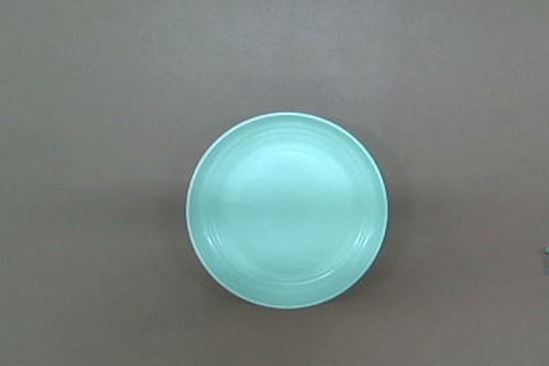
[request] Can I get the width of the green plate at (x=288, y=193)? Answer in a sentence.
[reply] The green plate at (x=288, y=193) measures 19.7 cm across.
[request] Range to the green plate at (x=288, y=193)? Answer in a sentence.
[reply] The green plate at (x=288, y=193) has a depth from the camera of 53.6 cm.
